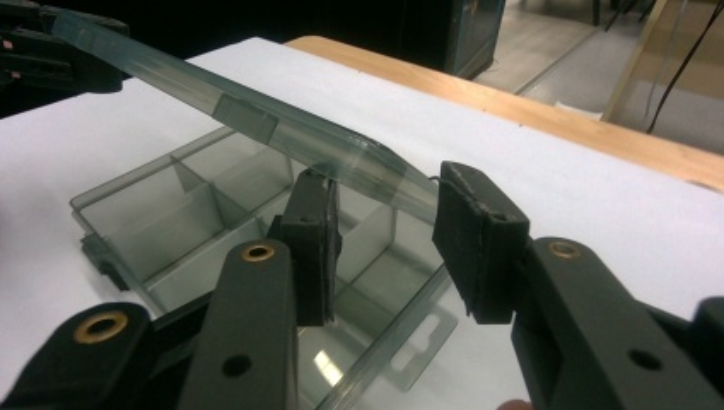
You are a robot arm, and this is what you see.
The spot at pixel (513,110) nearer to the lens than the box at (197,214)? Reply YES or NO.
NO
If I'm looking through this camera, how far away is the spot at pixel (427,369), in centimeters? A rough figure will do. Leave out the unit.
18
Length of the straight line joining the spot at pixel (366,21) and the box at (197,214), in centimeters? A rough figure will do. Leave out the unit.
138
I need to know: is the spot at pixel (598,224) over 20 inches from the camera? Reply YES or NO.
NO
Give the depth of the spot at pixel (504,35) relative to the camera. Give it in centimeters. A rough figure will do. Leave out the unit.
268
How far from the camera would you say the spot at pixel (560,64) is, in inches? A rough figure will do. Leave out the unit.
89
